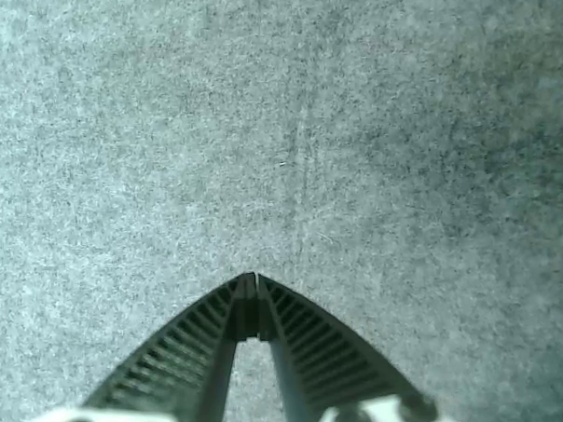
depth excess of pixel (x=279, y=407) over pixel (x=556, y=31): 1.7 inches.
pixel (x=556, y=31) / pixel (x=239, y=32) distance: 6.3 inches.
sensor-to-pixel (x=477, y=115) distance: 8.4 inches.
